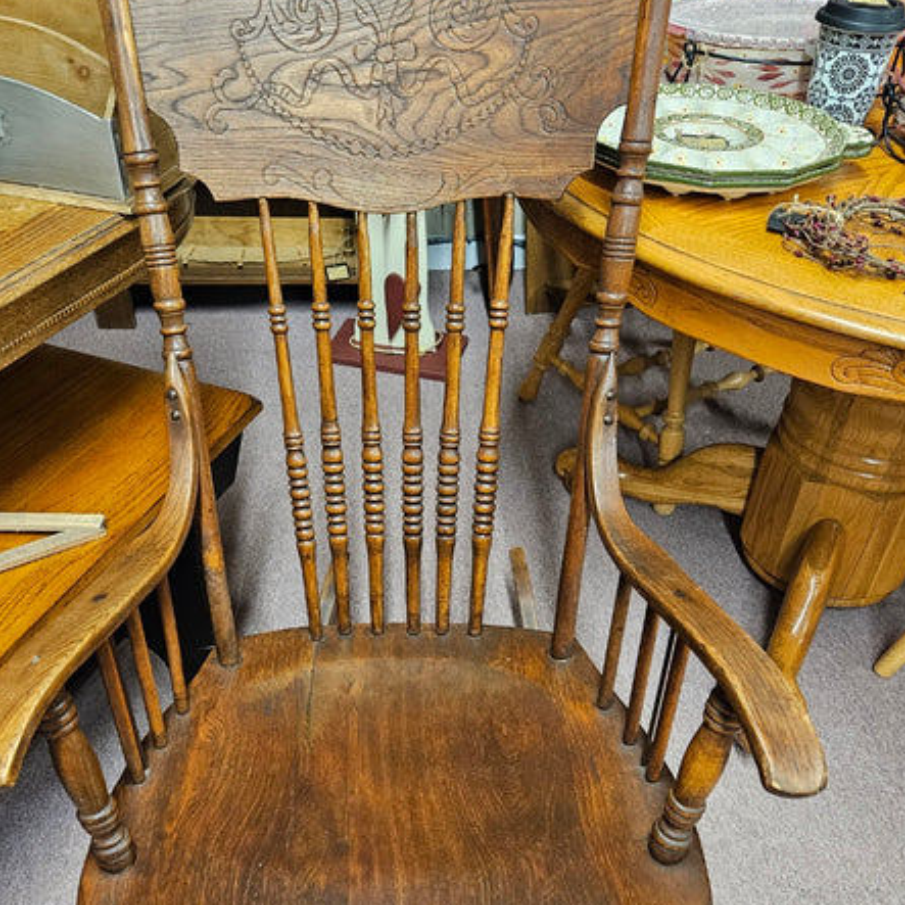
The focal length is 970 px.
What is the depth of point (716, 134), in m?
1.327
